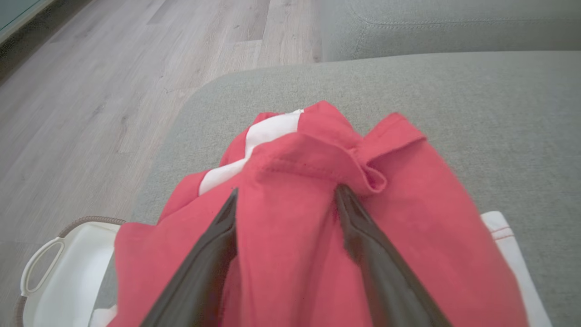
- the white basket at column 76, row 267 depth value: 45.6 cm
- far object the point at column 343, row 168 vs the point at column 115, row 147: The point at column 115, row 147
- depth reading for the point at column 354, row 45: 40.5 cm
